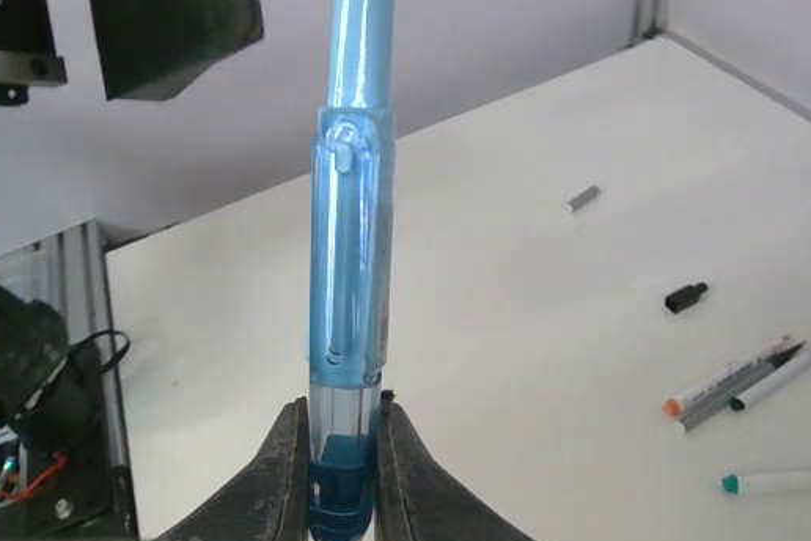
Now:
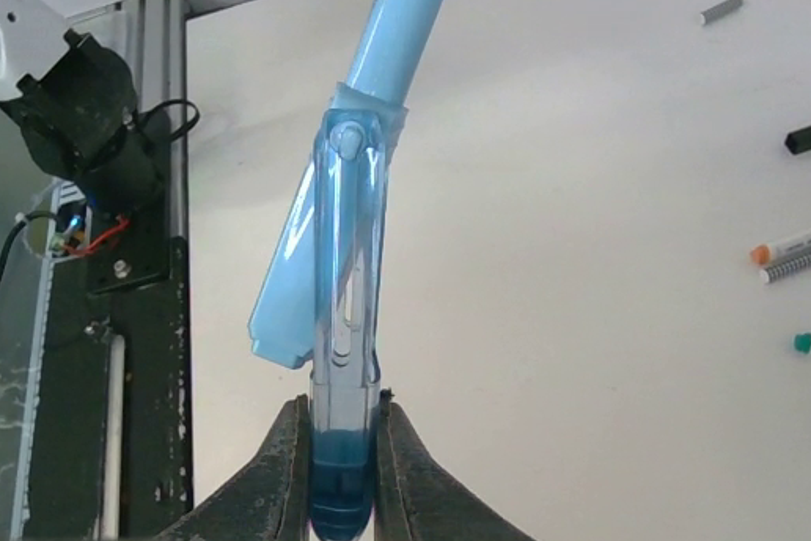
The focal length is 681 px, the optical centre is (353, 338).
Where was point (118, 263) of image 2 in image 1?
[60, 502]
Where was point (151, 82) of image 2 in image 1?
[77, 316]
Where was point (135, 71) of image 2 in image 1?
[60, 307]
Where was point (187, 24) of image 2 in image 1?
[107, 256]
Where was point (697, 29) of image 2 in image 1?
[567, 215]
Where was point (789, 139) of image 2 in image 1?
[668, 301]
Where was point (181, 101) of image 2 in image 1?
[109, 331]
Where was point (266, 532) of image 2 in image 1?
on the gripper
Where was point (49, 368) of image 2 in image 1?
out of view
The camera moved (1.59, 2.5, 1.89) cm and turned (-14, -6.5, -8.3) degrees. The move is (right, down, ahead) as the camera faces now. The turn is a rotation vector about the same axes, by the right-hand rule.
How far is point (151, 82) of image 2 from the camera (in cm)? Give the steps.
Same point in image 1: (77, 316)
Lens distortion: small
Without the rotation = (77, 316) rotated by (14, 6.5, 8.3) degrees = (171, 114)
Disparity in y = 114 - 82 = 32 px
Pixels from centre = 114 - 338 = -224 px
Depth = (focal length * move down - pixels from centre * move ahead) / disparity = (681 * 2.5 - (-224) * 1.89) / 32 = (1702.5 - (-423.36)) / 32 = 2125.86 / 32 = 66.4 cm
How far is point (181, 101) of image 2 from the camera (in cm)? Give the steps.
Same point in image 1: (109, 331)
Lens distortion: small
Without the rotation = (109, 331) rotated by (14, 6.5, 8.3) degrees = (201, 134)
Disparity in y = 134 - 101 = 33 px
Pixels from centre = 134 - 338 = -204 px
Depth = (focal length * move down - pixels from centre * move ahead) / disparity = (681 * 2.5 - (-204) * 1.89) / 33 = (1702.5 - (-385.56)) / 33 = 2088.06 / 33 = 63.3 cm
